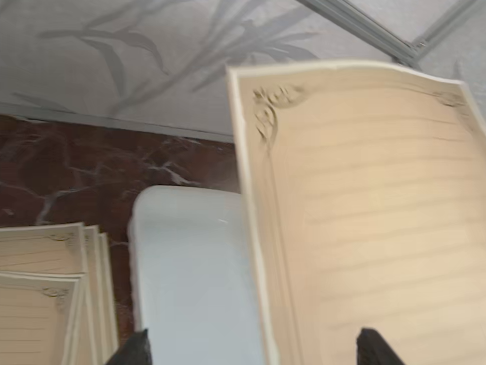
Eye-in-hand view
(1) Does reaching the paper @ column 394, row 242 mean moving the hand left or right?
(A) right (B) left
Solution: A
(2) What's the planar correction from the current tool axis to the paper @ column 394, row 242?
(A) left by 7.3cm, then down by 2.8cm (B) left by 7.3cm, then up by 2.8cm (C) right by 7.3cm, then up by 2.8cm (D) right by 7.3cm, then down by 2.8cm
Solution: D
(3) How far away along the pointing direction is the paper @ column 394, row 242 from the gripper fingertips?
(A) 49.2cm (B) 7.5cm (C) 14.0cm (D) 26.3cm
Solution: B
